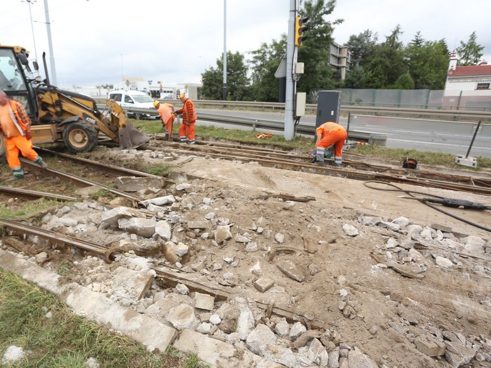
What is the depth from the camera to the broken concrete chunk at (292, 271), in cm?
349.0
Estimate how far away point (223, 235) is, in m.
4.125
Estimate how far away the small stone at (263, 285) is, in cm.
322.1
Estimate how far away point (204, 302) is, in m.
2.920
